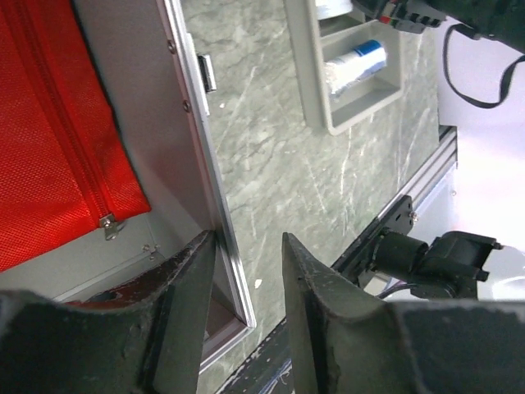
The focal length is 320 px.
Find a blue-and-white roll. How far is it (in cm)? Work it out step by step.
Location: (349, 69)
Edges: (348, 53), (361, 80)
Span in pixels = √((361 − 348)² + (80 − 53)²) = 30 px
Real span ≈ 2.9 cm
Distance from the camera = focal length × real span / span in pixels = 320 × 2.9 / 30 = 30.9 cm
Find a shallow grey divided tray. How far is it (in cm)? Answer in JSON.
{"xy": [320, 41], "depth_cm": 28.3}
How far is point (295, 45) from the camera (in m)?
0.296
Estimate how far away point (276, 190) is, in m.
0.321
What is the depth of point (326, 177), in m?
0.371
